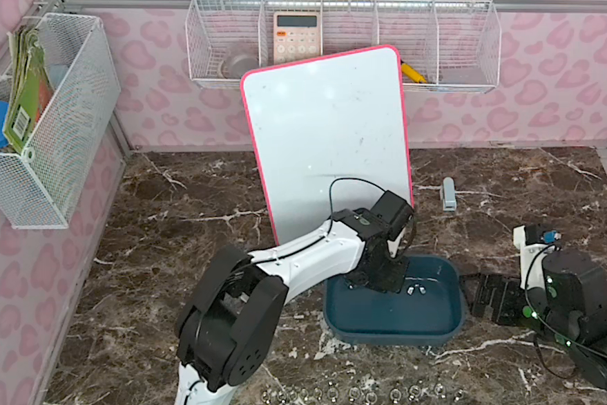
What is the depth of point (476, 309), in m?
0.72
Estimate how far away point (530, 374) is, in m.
0.89
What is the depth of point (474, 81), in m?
1.02
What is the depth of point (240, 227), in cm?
109.4
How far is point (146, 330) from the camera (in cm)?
94.4
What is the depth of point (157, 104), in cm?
118.0
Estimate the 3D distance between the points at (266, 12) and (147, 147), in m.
0.51
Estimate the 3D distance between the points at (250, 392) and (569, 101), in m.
0.92
